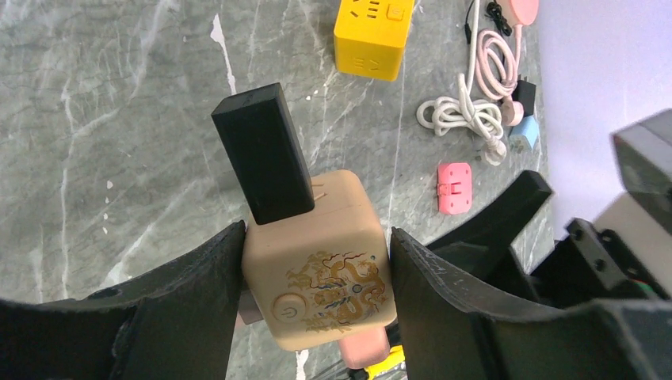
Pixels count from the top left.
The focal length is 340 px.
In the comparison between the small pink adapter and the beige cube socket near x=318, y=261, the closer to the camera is the beige cube socket.
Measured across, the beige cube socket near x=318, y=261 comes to 2.1 in.
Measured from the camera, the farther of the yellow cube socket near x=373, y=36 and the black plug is the black plug.
